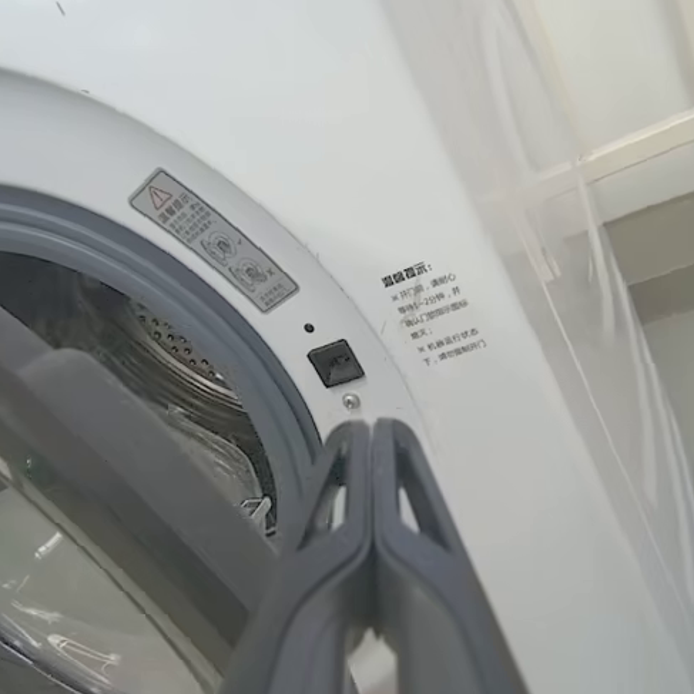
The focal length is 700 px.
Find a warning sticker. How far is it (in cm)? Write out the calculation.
Pixel: (163, 198)
Edge pixels: (144, 184), (285, 299)
Span in pixels = √((285 - 144)² + (299 - 184)²) = 182 px
Real span ≈ 8.0 cm
Distance = focal length · real span / span in pixels = 700 · 8.0 / 182 = 30.8 cm
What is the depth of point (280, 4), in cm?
23.9
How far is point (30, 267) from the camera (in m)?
0.374
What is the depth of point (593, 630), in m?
0.353
